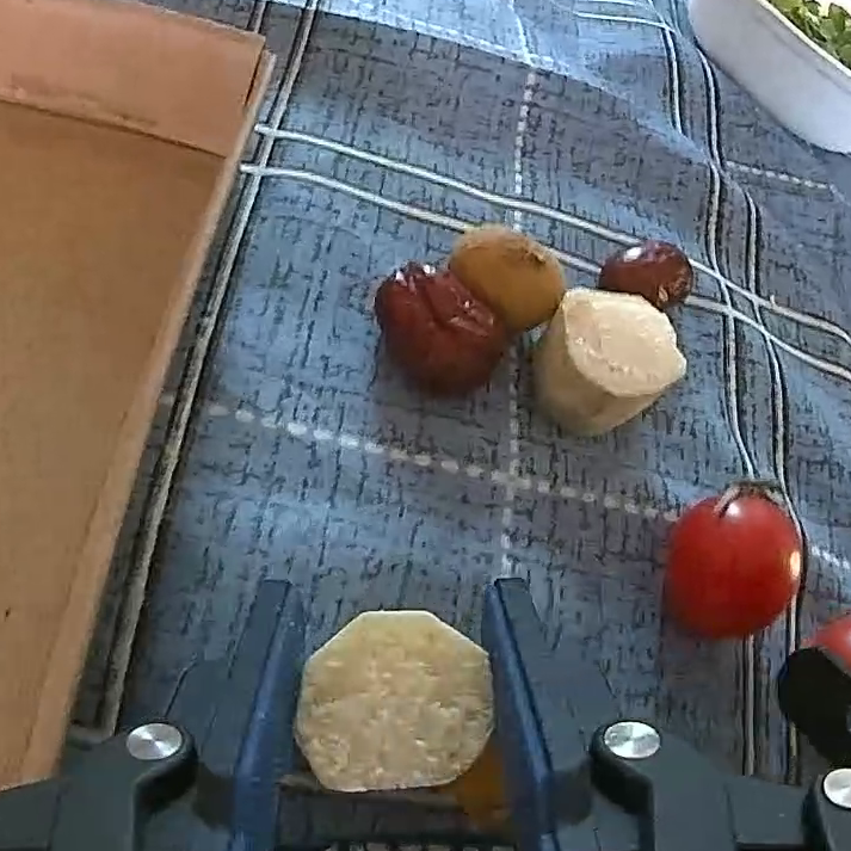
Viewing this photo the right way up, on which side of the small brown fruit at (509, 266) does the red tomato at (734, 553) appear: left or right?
right
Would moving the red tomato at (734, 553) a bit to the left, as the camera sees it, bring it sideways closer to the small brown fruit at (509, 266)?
yes
